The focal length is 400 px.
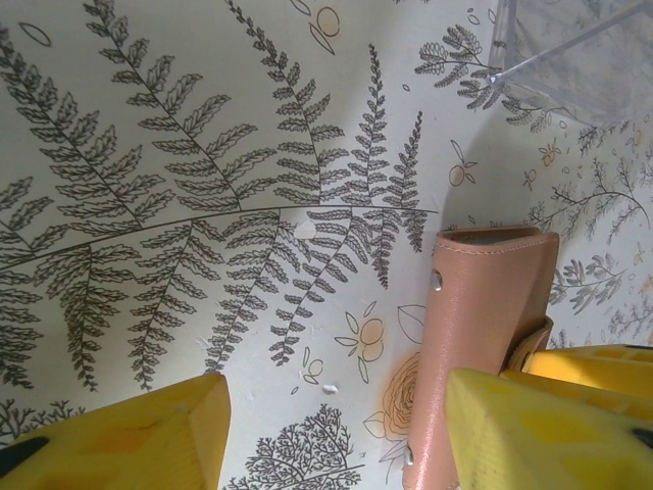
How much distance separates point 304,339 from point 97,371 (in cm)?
5.8

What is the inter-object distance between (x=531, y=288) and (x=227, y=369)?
0.12 meters

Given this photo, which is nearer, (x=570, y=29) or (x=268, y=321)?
(x=268, y=321)

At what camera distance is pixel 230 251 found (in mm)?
107

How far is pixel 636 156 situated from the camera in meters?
0.24

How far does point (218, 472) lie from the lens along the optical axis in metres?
0.09

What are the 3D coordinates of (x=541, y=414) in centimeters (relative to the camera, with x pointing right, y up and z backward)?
(3.8, -3.0, -7.0)

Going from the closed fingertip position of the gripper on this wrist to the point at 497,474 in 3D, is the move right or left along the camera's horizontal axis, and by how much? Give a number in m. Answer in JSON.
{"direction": "right", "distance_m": 0.026}

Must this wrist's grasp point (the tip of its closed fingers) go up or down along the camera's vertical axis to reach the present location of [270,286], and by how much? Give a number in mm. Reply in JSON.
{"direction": "up", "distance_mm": 22}

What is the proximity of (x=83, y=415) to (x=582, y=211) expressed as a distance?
9.31 inches

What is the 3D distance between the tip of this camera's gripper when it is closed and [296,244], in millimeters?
44

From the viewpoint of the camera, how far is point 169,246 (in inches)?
3.87

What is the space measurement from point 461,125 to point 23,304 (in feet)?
0.47

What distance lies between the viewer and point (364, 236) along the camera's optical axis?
133 millimetres

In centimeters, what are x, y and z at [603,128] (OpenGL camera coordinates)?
(14.3, 6.2, -20.6)

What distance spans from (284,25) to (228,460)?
4.97 inches

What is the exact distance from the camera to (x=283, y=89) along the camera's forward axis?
106mm

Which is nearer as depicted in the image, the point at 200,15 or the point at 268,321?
the point at 200,15

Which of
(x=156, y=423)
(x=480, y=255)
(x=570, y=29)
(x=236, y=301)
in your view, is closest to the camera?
(x=156, y=423)

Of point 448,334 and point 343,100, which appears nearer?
point 343,100

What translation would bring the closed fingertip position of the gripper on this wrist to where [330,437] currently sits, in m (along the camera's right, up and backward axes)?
(-0.002, -0.035, -0.050)

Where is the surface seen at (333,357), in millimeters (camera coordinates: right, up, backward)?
(1, -38, -136)

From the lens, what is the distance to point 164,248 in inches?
3.84

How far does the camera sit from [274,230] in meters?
0.11

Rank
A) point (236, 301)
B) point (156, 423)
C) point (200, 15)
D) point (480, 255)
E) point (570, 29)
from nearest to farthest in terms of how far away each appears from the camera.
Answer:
point (156, 423) → point (200, 15) → point (236, 301) → point (480, 255) → point (570, 29)

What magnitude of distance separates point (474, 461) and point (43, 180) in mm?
103

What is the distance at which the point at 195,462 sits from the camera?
73 millimetres
